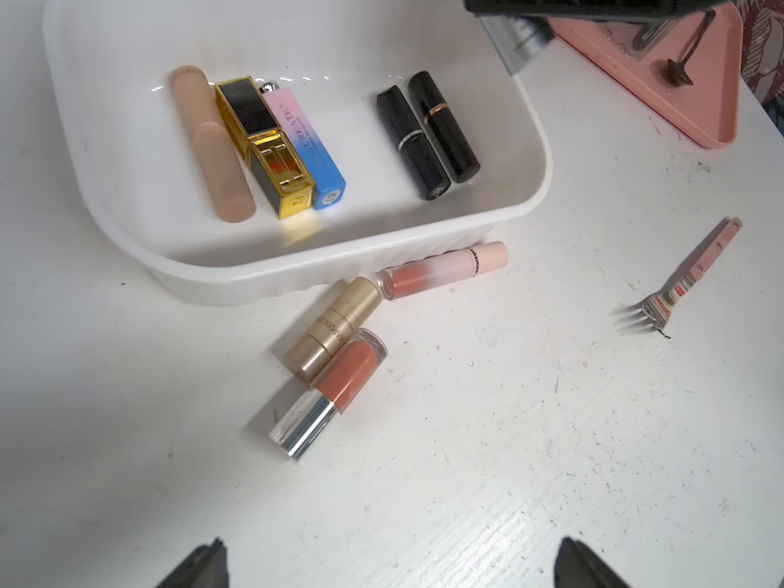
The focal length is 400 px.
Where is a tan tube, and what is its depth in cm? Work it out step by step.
Location: (202, 121)
Opposite edges: (181, 66), (241, 221)
Apparent size = √((241 - 181)² + (221 - 66)²) = 166 px
Real size ≈ 9.2 cm
Distance from the camera = focal length · real size / apparent size = 400 · 9.2 / 166 = 22.2 cm
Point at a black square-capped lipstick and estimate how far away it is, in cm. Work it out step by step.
Location: (440, 124)
Opposite edges: (413, 76), (472, 177)
Apparent size = √((472 - 413)² + (177 - 76)²) = 117 px
Real size ≈ 8.2 cm
Distance from the camera = focal length · real size / apparent size = 400 · 8.2 / 117 = 28.0 cm
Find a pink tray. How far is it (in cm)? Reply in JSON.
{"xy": [698, 109], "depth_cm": 44.2}
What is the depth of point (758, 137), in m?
0.474
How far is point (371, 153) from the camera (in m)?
0.282
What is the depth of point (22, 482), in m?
0.174
